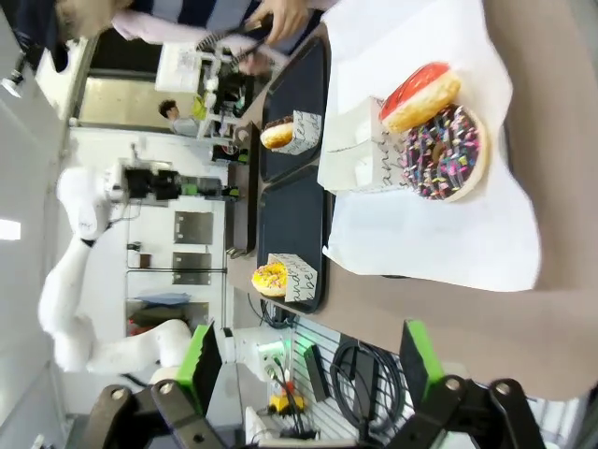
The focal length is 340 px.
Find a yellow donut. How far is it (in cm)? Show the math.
Pixel: (268, 280)
Opposite edges: (269, 264), (269, 296)
Apparent span = 296 - 264 = 32 px
Actual span ≈ 5.7 cm
Distance from the camera = focal length * actual span / apparent span = 340 * 5.7 / 32 = 60.6 cm
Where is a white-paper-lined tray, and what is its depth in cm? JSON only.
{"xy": [478, 240], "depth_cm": 26.6}
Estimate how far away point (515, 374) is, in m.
0.237
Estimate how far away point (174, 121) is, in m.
3.224
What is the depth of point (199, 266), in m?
4.267
